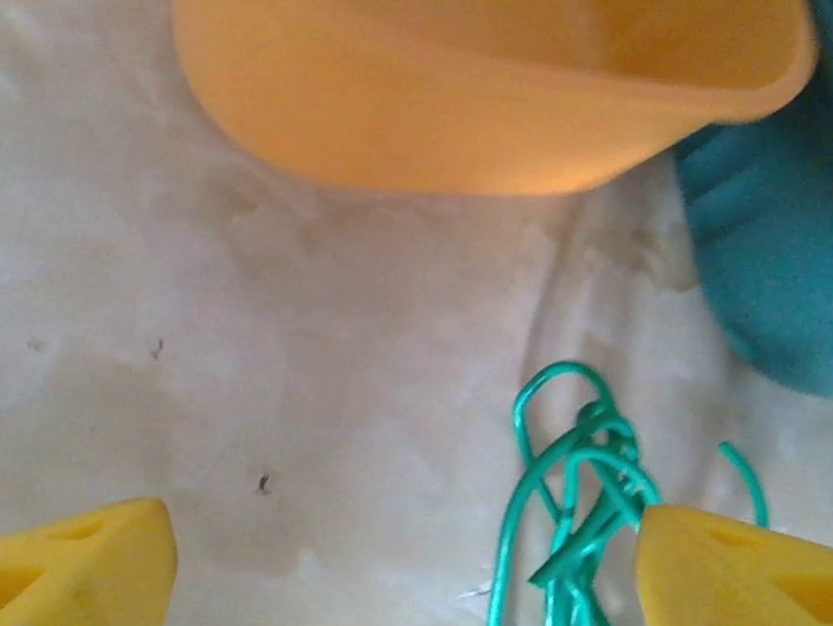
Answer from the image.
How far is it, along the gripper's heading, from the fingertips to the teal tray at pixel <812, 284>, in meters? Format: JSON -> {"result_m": 0.078}
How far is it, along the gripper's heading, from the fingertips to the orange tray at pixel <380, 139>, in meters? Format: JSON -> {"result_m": 0.065}
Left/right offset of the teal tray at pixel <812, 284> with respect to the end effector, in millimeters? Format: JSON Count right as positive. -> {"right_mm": 104}
